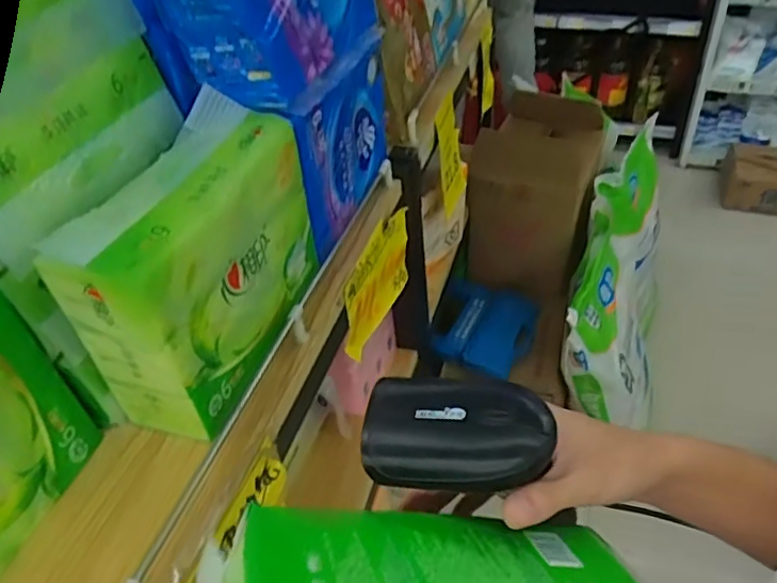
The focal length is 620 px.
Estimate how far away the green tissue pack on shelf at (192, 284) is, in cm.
61.6
